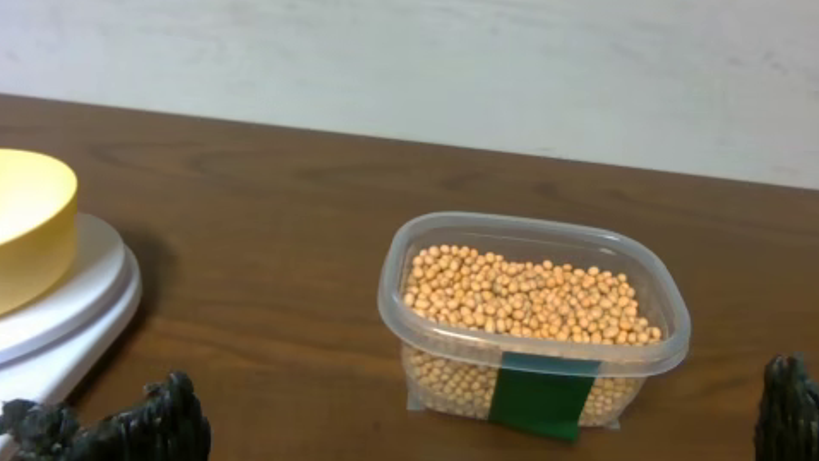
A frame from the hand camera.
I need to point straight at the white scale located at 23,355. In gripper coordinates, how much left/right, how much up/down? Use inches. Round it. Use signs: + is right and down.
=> -9, 4
